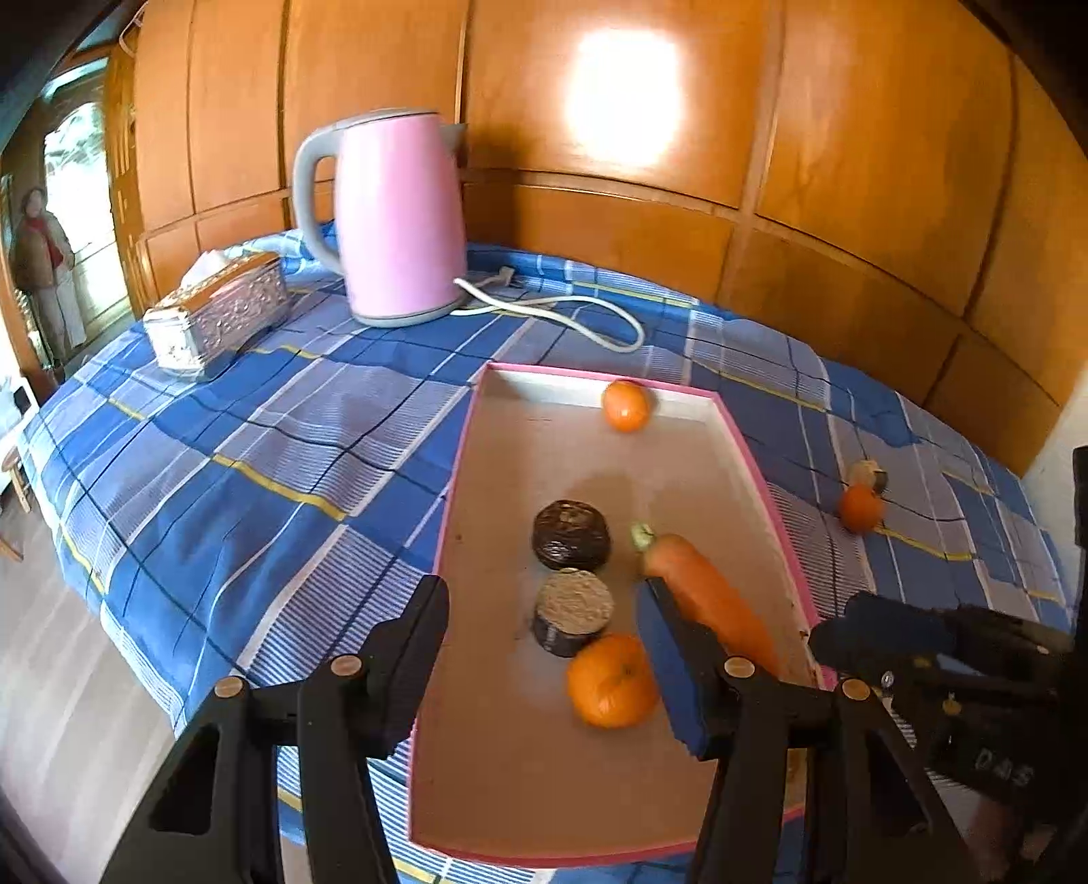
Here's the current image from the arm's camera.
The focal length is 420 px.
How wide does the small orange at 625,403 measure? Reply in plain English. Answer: Roughly 36 mm.
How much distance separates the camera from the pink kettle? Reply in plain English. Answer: Roughly 380 mm from the viewpoint.
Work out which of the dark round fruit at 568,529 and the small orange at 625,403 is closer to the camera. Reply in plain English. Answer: The dark round fruit is nearer the lens.
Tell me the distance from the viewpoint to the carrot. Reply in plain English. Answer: 187 mm or so.
